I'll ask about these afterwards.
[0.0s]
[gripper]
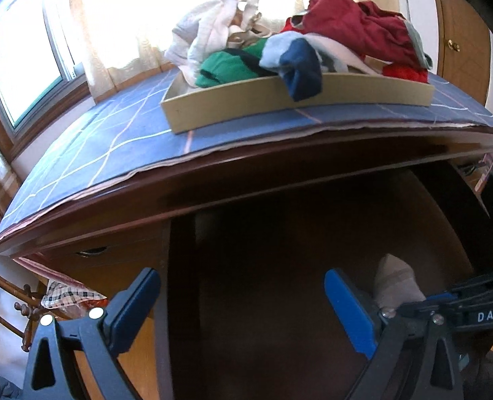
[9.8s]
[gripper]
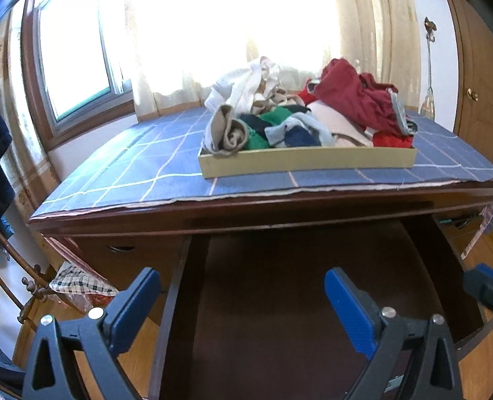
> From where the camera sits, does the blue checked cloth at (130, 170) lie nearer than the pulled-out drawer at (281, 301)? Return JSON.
{"answer": false}
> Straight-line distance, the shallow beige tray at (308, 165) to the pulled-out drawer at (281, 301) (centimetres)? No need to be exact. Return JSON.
{"answer_cm": 19}
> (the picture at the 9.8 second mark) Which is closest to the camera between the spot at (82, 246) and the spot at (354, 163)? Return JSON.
{"answer": "spot at (354, 163)"}
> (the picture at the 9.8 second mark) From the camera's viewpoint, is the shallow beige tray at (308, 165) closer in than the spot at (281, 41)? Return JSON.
{"answer": true}
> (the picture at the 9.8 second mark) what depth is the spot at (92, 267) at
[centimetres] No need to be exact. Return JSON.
{"answer_cm": 40}
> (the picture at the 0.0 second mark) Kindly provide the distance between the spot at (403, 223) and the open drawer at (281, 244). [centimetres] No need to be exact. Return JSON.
{"answer_cm": 19}
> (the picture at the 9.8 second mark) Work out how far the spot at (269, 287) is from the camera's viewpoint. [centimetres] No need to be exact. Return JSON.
{"answer_cm": 28}
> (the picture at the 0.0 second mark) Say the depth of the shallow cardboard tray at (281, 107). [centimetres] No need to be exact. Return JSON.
{"answer_cm": 16}
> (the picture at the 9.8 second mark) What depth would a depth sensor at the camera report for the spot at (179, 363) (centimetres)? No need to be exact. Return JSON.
{"answer_cm": 17}
